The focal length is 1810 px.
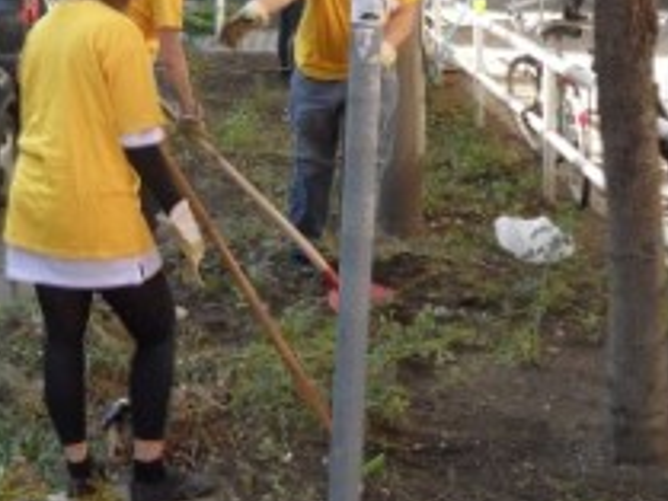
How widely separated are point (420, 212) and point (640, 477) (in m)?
3.83

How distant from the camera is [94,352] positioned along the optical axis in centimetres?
636

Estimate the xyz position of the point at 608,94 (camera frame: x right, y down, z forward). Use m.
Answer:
(0.75, -0.43, 5.13)

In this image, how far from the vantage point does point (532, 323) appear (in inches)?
274

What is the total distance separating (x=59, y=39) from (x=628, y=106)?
1579 mm

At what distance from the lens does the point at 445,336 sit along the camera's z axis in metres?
6.65

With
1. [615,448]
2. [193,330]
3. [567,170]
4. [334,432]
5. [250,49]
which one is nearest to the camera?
[334,432]

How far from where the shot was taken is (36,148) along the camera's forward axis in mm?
4746

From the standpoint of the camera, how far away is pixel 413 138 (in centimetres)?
887

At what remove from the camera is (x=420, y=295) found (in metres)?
7.51

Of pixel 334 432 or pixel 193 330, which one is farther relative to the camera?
pixel 193 330

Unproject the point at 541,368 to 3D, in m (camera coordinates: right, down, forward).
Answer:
(0.71, 0.41, 6.42)

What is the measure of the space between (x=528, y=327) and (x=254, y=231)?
208cm

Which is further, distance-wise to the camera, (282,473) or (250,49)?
(250,49)

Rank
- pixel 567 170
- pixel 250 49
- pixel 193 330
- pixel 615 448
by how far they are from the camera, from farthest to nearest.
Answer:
pixel 250 49, pixel 567 170, pixel 193 330, pixel 615 448

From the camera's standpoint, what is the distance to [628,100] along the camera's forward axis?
16.7ft

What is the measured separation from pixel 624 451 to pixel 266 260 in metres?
2.89

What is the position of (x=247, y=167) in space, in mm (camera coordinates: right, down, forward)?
(-504, -487, 10629)

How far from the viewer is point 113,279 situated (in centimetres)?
475

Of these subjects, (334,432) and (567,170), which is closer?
(334,432)

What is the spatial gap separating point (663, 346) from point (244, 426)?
127 cm

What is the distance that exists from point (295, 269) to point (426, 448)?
7.88 feet

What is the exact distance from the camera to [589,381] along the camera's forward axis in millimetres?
6283
